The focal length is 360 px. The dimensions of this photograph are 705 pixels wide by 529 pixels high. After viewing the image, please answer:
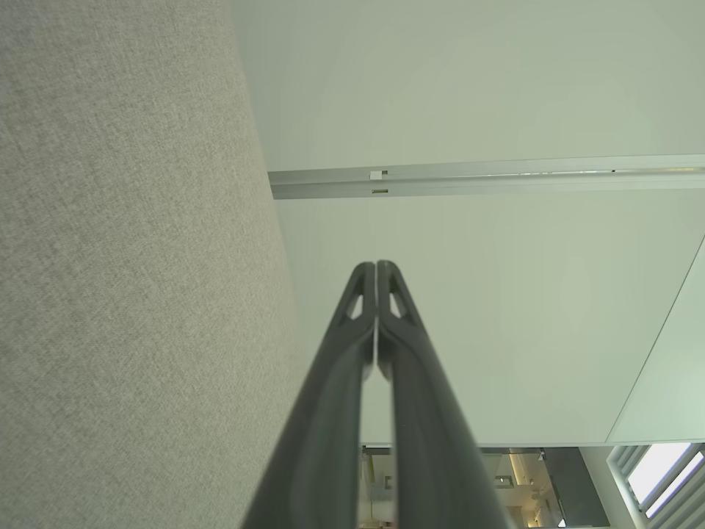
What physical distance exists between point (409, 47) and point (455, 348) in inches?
29.19

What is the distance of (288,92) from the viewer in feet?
2.168

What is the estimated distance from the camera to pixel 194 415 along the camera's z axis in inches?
10.09

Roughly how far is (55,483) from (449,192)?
70.3 centimetres

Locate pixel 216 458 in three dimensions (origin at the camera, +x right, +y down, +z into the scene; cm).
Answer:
(-10.5, 15.1, 28.5)

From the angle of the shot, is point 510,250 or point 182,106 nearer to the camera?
point 182,106

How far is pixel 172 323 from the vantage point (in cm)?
23.3

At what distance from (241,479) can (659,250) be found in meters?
0.900

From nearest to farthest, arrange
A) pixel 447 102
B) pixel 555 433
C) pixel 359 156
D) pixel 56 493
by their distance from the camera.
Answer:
pixel 56 493 → pixel 447 102 → pixel 359 156 → pixel 555 433

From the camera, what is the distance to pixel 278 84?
2.148ft

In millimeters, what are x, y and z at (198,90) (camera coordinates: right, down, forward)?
(-115, -131, 266)

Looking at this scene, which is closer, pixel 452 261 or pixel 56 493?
pixel 56 493

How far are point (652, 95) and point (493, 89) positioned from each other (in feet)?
0.892

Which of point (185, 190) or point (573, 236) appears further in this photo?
point (573, 236)

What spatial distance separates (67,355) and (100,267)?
4.3 cm

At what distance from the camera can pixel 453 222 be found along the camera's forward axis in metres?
0.781

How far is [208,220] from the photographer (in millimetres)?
278

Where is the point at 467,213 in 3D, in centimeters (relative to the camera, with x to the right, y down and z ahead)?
(25.0, -11.1, 76.3)

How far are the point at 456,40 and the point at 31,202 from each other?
0.640m

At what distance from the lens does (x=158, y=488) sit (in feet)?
0.724

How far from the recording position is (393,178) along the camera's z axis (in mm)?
743

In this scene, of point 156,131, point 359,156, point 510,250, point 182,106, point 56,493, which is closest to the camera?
point 56,493

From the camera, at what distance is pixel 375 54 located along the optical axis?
61.1 cm
